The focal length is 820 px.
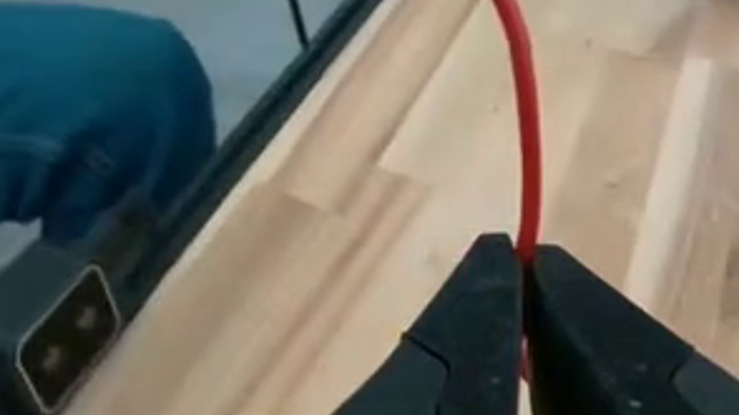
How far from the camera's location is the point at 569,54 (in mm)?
470

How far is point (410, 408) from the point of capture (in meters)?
0.064

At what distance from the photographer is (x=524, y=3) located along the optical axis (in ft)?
1.643

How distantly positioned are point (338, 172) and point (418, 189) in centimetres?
4.0

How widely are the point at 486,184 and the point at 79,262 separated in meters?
0.192

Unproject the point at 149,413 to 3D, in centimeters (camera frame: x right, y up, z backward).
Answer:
(-8.1, -7.6, -32.0)

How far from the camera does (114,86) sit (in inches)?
21.94

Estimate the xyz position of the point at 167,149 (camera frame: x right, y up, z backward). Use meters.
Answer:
(-0.138, 0.041, -0.576)

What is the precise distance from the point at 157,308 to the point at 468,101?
7.64 inches

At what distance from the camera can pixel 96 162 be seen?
0.563 meters

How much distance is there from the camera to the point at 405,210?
390 mm

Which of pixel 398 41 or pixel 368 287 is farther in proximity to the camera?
pixel 398 41

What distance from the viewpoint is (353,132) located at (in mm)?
420

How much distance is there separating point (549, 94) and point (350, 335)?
188 millimetres

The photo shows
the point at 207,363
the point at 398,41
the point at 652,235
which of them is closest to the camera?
the point at 207,363

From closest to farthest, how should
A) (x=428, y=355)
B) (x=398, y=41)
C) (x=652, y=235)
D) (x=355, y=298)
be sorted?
(x=428, y=355), (x=355, y=298), (x=652, y=235), (x=398, y=41)

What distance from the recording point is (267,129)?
418mm

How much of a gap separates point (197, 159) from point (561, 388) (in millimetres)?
538

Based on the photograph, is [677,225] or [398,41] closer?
[677,225]

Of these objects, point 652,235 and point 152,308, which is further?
point 652,235

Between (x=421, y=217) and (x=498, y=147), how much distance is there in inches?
2.53

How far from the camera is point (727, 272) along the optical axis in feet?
1.231

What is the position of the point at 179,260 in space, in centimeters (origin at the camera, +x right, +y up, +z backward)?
(-8.1, -2.2, -36.5)
